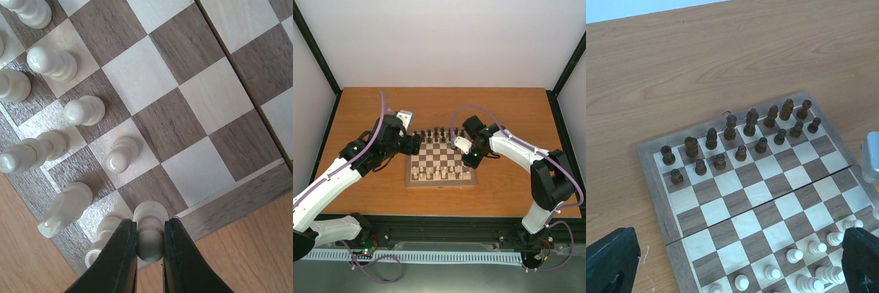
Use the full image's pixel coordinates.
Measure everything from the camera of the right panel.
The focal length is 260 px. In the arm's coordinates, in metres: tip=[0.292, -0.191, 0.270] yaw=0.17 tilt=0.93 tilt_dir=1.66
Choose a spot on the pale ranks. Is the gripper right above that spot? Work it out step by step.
Pale ranks: pixel (817, 247)
Going straight down, the gripper lands at: (719, 275)
Error right in the image ~ 0.118 m
Error up in the image ~ 0.031 m
Image right, in the arm's axes = (cos(yaw), sin(yaw)) = (cos(0.17), sin(0.17)) = (0.986, 0.169)
Image up, in the arm's axes = (-sin(yaw), cos(yaw)) = (-0.169, 0.986)
Move = error right * image right + error up * image up = 0.118 * (0.986, 0.169) + 0.031 * (-0.169, 0.986) = (0.111, 0.051) m
Target = tip + move = (0.292, -0.191) + (0.111, 0.051) = (0.403, -0.140) m
Distance to move = sqrt(0.111**2 + 0.051**2) = 0.122 m
Lined up (within 0.02 m)? 0.122 >= 0.02, so no
